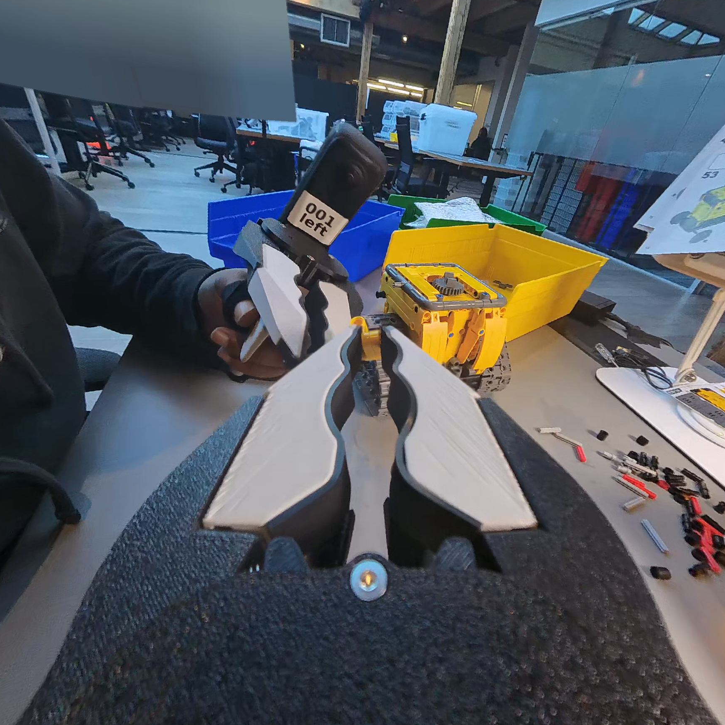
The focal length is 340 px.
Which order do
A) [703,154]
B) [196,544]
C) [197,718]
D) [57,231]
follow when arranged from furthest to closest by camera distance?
[703,154] > [57,231] > [196,544] > [197,718]

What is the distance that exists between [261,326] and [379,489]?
0.153m

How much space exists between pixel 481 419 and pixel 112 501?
25.4 cm

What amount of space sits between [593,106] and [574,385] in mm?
5576

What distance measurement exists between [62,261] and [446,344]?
0.376 metres

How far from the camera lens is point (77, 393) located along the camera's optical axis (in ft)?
0.897

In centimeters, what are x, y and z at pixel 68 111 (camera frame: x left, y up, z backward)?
(282.6, 242.2, -334.5)

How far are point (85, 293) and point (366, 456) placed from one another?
0.332 m

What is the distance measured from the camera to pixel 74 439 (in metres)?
0.260

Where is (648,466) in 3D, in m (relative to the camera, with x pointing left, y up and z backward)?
(-0.264, -0.096, -0.302)

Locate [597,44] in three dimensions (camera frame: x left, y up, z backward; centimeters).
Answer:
(-289.0, 389.7, -403.7)

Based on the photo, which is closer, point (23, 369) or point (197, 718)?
point (197, 718)

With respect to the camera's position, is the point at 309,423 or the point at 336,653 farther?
the point at 309,423

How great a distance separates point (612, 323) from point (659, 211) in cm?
25.3

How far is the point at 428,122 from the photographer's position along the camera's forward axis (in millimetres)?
3737

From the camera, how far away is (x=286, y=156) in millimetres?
2636

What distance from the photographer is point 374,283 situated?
59.3cm

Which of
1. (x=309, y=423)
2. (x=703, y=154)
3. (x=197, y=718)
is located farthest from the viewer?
(x=703, y=154)

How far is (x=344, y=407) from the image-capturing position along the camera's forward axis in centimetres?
10.5

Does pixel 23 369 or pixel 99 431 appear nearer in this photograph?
pixel 23 369

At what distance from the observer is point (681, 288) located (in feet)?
10.617

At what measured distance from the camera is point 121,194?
3449mm

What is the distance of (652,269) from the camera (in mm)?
3652
